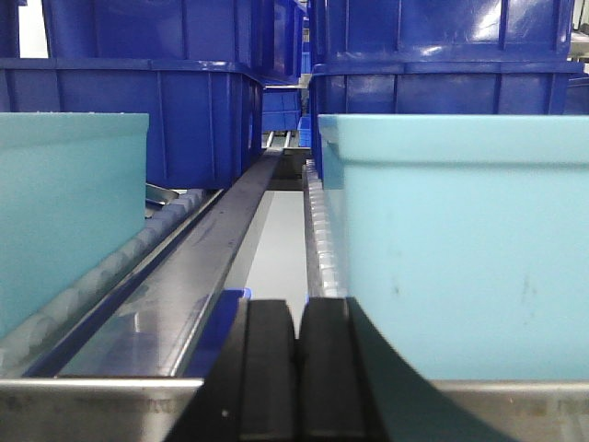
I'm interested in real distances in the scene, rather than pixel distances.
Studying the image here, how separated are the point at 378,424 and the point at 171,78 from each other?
57.7cm

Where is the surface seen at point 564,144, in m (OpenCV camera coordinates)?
(0.112, -0.026, 0.191)

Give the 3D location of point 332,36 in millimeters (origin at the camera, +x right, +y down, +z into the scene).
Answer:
(52, -228, 614)

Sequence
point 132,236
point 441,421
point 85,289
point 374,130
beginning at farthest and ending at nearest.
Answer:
point 132,236
point 85,289
point 374,130
point 441,421

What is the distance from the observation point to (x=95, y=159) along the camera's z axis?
0.34m

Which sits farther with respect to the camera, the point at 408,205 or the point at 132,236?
the point at 132,236

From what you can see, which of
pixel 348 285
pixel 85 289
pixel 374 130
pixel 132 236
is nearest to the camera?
pixel 374 130

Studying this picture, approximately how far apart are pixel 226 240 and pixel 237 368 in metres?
0.30

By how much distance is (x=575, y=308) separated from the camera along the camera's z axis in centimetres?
22.0

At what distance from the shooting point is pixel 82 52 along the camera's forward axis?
0.68 m

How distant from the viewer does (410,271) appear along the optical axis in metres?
0.21

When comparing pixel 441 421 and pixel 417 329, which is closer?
pixel 441 421

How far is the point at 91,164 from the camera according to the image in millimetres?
334

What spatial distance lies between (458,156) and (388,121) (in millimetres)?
37

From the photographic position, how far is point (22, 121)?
0.25 metres

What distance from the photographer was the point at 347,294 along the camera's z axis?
24.8 cm

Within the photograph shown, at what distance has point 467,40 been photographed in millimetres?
610

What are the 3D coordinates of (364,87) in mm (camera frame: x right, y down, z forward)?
(92, -155, 597)

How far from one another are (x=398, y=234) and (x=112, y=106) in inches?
19.64

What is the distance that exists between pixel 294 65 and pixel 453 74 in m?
0.50

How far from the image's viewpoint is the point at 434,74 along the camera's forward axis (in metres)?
0.59

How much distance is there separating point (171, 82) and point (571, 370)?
1.704ft
